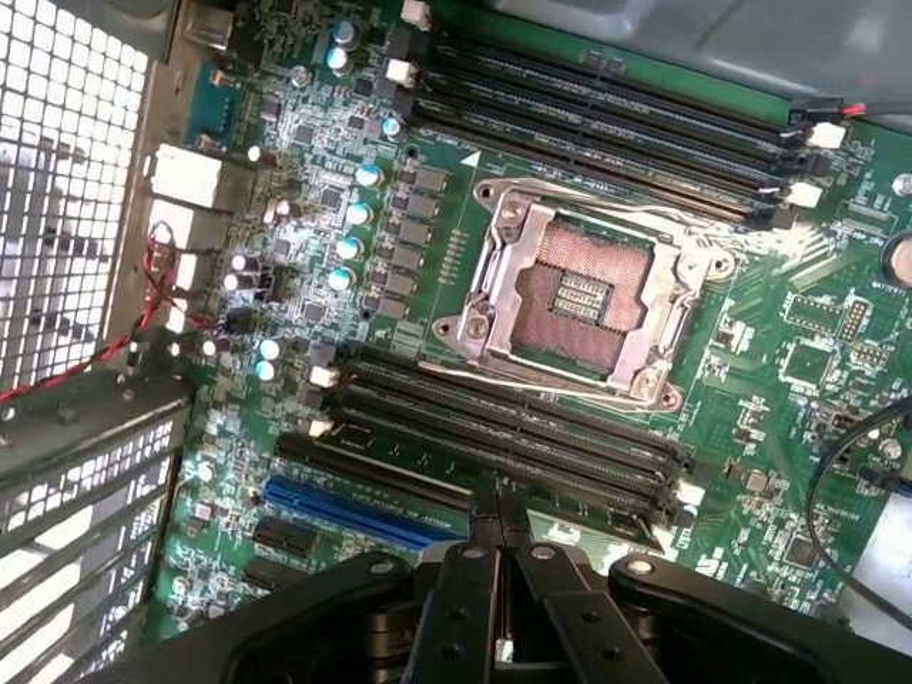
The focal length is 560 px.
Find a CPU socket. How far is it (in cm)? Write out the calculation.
Pixel: (580, 302)
Endpoints: (479, 260), (687, 323)
Apparent size = sqrt((687 - 479)^2 + (323 - 260)^2) = 217 px
True size ≈ 8.2 cm
Distance from the camera = focal length * true size / apparent size = 560 * 8.2 / 217 = 21.2 cm
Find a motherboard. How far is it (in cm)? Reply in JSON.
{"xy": [593, 278], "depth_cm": 21.6}
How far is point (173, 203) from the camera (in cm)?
20.1
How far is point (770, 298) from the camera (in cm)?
21.2
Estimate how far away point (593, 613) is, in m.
0.085
